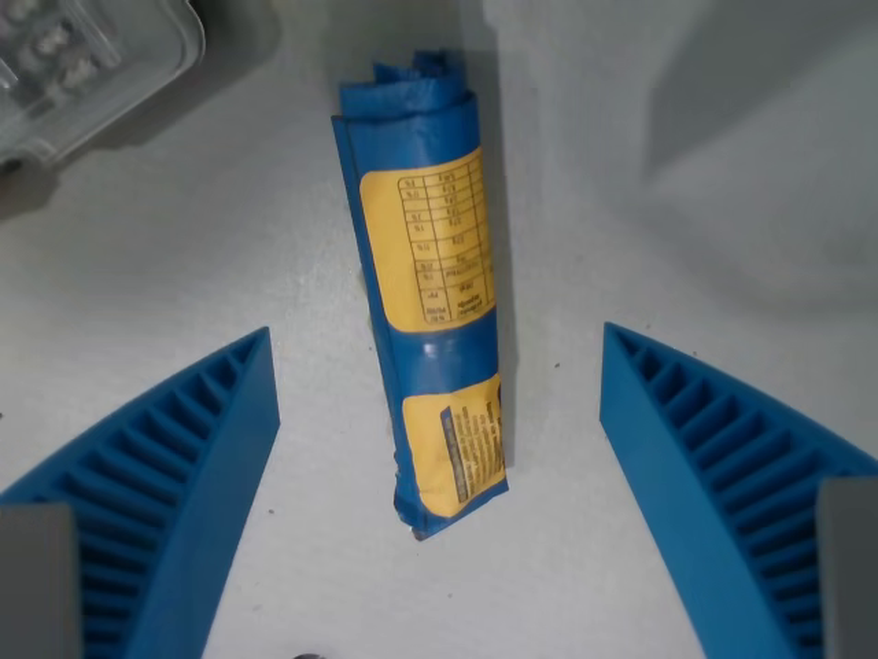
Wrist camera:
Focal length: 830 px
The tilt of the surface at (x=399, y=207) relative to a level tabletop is 16 degrees.
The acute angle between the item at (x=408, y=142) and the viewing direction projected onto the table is 7 degrees.
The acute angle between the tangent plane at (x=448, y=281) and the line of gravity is 83 degrees.
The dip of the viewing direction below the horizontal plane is 63 degrees.
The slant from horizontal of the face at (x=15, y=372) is 0 degrees.
